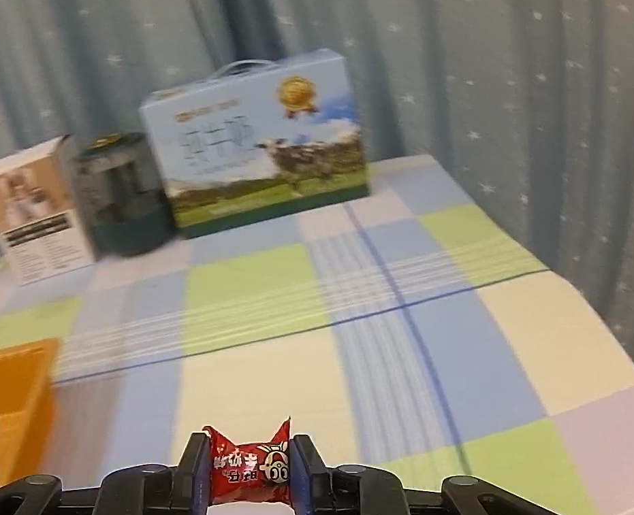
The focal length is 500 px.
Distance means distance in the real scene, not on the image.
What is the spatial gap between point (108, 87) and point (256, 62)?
350mm

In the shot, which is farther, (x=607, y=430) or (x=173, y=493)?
(x=607, y=430)

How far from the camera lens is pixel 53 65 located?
0.77m

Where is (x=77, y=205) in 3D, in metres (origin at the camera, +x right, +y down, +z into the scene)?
(-0.345, -0.083, 0.687)

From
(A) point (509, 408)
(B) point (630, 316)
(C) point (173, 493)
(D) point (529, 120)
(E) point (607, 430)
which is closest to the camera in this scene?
(C) point (173, 493)

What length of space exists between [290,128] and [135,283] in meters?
0.29

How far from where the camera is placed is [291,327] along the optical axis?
49.6 cm

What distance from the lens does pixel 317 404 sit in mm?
405

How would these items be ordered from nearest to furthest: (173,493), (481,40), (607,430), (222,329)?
(173,493), (607,430), (222,329), (481,40)

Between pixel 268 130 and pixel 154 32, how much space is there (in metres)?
0.26

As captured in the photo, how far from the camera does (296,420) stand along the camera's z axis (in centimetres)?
39.2

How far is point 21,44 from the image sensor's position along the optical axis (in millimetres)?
726

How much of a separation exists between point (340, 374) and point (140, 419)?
0.18 metres

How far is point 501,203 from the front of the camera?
0.98m

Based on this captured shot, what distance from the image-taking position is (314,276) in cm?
56.9

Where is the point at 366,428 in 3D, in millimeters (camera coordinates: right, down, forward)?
(40, 129, 374)

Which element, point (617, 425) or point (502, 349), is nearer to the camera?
point (617, 425)

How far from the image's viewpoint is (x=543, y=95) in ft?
3.04

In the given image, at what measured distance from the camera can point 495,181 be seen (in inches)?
37.84

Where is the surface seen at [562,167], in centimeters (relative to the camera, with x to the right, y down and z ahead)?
(55.3, -21.3, 104.2)

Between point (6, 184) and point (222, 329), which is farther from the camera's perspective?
point (6, 184)

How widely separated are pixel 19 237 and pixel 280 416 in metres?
0.52

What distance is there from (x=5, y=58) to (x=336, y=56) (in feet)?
1.93
